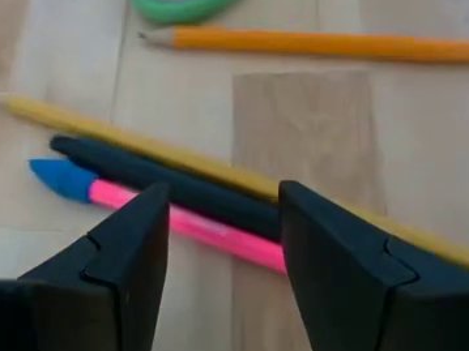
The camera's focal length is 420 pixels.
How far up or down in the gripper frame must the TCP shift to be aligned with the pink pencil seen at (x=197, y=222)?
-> 14 millimetres down.
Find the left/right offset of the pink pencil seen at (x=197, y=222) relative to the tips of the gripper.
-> 7 millimetres to the left.
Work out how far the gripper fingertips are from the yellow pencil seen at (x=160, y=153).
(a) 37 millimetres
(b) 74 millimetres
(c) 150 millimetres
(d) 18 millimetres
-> (a) 37 millimetres
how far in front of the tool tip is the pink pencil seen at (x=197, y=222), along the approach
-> 14 millimetres.
